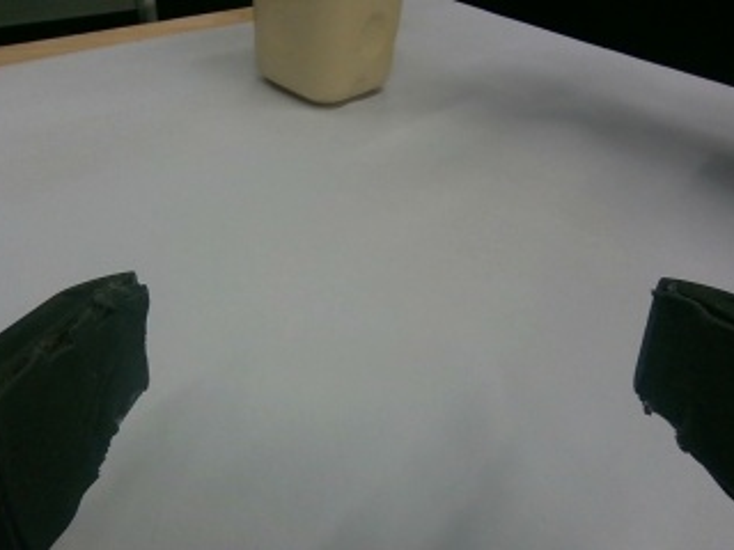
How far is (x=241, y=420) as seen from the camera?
0.538ft

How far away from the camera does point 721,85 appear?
507 mm

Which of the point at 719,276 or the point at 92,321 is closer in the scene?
the point at 92,321

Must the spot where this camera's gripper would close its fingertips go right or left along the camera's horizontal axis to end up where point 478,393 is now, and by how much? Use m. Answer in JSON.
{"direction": "right", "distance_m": 0.036}

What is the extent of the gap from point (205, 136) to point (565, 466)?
0.26 metres

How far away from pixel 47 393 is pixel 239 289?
0.15 m

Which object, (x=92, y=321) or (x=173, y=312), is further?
(x=173, y=312)

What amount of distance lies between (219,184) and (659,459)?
0.23 m

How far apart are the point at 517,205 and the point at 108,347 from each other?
9.95 inches

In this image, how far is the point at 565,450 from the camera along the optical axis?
174mm

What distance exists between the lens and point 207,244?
0.23 meters

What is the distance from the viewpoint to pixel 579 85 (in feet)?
1.49

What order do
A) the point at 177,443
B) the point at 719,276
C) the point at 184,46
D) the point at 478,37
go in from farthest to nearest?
1. the point at 478,37
2. the point at 184,46
3. the point at 719,276
4. the point at 177,443

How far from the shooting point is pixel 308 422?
16.7 cm

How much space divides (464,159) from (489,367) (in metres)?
0.17

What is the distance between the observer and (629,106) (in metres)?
0.43

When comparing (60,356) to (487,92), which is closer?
(60,356)

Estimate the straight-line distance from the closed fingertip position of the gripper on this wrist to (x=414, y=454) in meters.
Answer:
0.07

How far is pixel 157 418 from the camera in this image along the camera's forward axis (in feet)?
0.52

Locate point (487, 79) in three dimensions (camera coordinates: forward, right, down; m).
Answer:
(0.433, 0.103, -0.170)

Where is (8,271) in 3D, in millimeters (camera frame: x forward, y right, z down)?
(196, -148, -1)

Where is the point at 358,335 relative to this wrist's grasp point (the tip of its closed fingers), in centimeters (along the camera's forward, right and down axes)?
(8.6, -0.8, 1.8)

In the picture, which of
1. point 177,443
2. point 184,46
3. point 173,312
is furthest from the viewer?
point 184,46

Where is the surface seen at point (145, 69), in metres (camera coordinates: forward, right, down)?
(0.360, -0.165, -0.153)

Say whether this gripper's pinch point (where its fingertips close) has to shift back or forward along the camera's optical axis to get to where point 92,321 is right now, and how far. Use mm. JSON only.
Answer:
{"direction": "back", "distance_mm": 42}

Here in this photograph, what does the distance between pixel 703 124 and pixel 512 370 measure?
0.35m

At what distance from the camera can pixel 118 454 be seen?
0.15 metres
